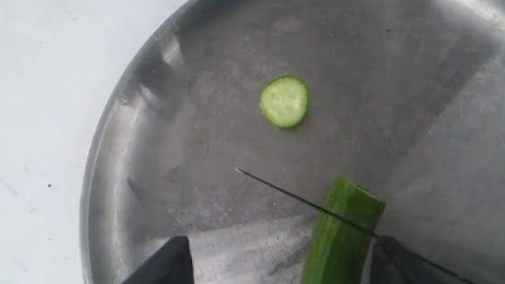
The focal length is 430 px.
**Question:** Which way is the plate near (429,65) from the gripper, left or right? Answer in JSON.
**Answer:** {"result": "right"}

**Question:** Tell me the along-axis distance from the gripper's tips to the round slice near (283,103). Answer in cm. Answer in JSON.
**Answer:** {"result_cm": 10.2}

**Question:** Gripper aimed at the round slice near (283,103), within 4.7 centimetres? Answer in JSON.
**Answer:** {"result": true}

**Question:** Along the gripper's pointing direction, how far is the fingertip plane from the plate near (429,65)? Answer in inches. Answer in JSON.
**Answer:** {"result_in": 4.7}

